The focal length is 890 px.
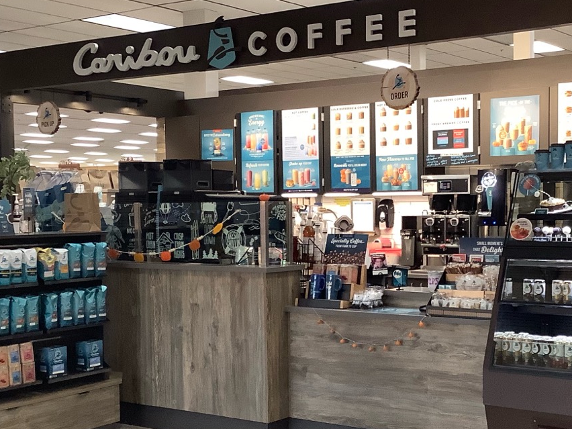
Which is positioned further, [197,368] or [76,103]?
[76,103]

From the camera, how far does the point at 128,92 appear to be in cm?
939

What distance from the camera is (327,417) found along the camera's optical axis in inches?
229

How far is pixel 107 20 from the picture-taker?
425 inches

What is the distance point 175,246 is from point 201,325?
2.36 feet

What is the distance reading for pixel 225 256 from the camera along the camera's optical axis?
6378 millimetres

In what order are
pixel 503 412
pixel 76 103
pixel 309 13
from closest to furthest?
pixel 503 412 < pixel 309 13 < pixel 76 103

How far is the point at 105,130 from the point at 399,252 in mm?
15104

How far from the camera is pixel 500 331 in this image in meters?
4.88

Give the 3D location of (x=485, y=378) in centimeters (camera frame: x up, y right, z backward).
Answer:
(-89, 109, -479)

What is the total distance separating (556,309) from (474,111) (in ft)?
14.6

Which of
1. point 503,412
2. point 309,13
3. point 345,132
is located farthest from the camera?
point 345,132

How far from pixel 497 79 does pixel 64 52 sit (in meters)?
4.31

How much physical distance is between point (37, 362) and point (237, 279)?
1.43m

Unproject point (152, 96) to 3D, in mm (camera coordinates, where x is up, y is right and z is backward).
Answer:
(1312, -1479, -10102)

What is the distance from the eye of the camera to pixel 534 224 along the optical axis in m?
5.05

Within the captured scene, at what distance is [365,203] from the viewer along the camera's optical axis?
10.00 m

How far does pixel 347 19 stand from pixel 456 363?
2.20 meters

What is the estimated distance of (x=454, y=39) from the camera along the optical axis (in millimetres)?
5150

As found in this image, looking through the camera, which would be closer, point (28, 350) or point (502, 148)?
point (28, 350)

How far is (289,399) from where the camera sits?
5994 mm

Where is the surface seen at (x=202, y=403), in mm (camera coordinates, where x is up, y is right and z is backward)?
(-1309, -579, -6171)

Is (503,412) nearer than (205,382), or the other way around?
(503,412)
